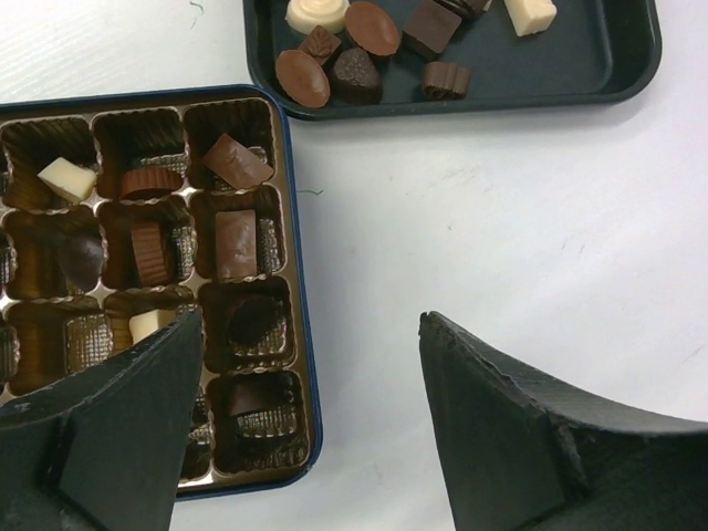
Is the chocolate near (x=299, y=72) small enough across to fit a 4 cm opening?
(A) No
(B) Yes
(B) Yes
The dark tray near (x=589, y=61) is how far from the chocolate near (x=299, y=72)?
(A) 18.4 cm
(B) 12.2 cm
(A) 18.4 cm
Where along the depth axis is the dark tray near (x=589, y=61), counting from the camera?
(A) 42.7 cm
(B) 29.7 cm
(B) 29.7 cm
